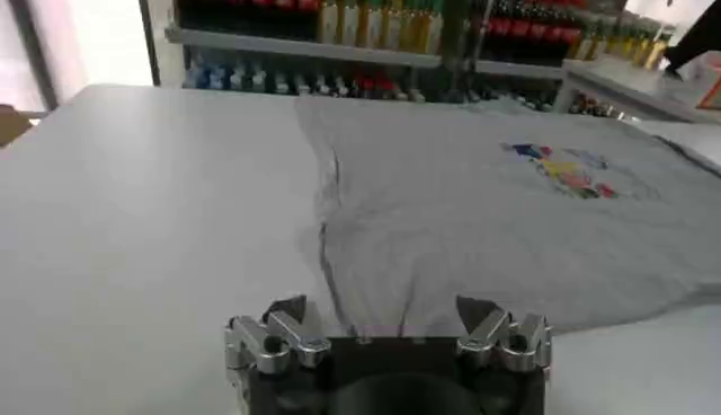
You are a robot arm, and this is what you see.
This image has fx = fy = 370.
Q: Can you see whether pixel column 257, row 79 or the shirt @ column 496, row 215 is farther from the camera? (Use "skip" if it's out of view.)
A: Pixel column 257, row 79
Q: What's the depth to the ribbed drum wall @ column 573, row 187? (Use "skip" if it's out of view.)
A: skip
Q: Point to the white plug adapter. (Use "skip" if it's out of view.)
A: skip
